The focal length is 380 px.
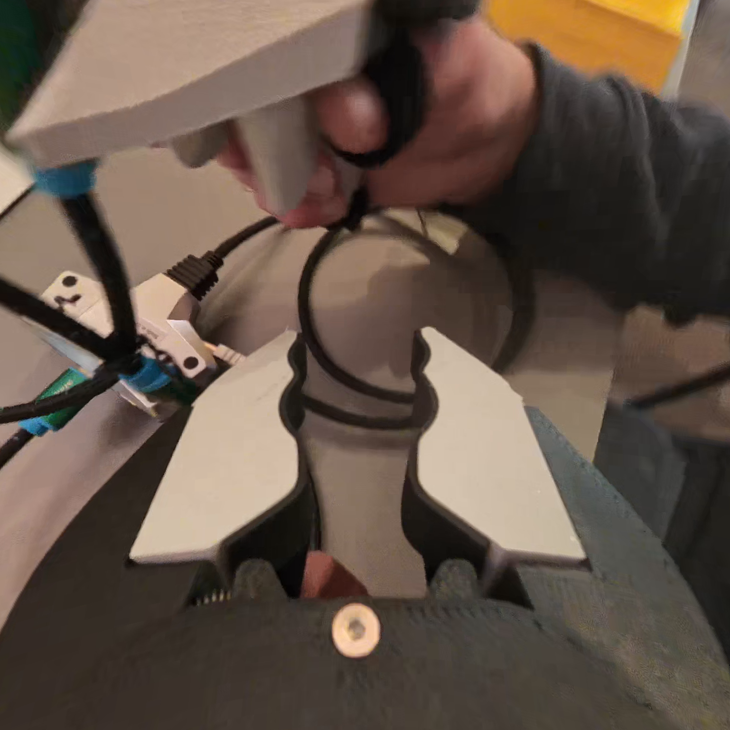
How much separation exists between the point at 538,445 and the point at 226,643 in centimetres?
6.6

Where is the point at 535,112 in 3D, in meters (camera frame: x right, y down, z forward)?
(0.077, -0.115, 0.175)

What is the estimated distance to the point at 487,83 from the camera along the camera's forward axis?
14.1cm

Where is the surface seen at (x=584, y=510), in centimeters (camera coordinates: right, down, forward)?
(3.9, 2.6, 6.8)

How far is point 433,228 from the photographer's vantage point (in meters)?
0.285

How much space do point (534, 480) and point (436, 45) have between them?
11.9 cm

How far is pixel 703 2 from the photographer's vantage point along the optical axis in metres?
1.848

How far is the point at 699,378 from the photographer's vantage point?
2.265 ft

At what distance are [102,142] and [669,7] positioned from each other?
0.506 m

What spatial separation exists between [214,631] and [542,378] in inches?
9.52

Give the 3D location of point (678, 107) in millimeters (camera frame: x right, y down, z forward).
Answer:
(164, -135, 203)

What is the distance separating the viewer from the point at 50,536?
186 millimetres

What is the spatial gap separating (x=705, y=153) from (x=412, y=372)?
0.679ft

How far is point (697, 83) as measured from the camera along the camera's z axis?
5.252ft

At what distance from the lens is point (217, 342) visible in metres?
0.233

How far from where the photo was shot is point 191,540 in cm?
6.3

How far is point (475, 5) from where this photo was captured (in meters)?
0.095
